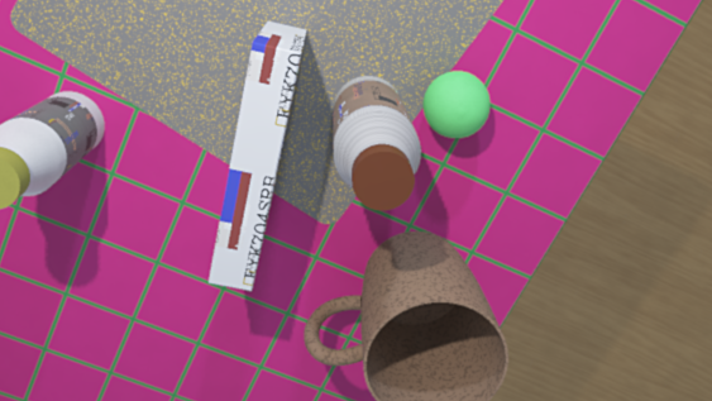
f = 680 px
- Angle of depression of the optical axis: 69°
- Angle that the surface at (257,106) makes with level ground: 0°
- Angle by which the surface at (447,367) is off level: 88°
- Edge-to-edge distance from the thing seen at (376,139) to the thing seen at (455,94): 1.2 centimeters
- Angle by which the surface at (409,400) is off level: 90°
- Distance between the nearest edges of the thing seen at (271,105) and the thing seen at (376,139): 2.7 centimeters
